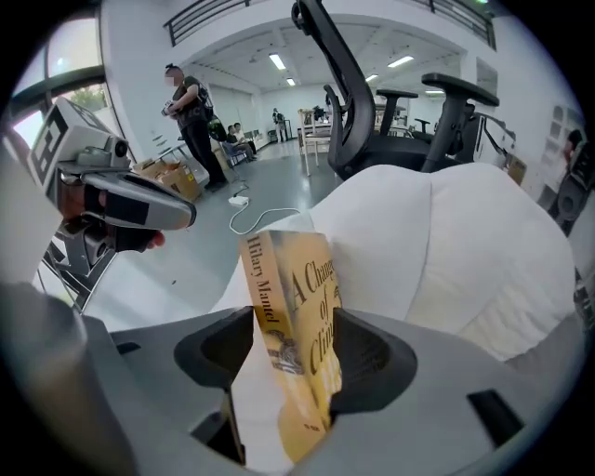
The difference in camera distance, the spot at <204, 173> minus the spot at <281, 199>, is 1.17 meters.
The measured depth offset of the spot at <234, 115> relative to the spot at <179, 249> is 2.59 meters.
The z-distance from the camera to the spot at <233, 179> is 1.93 meters.
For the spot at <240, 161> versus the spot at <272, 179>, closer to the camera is the spot at <272, 179>.
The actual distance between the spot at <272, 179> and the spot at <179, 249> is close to 1.22 meters.
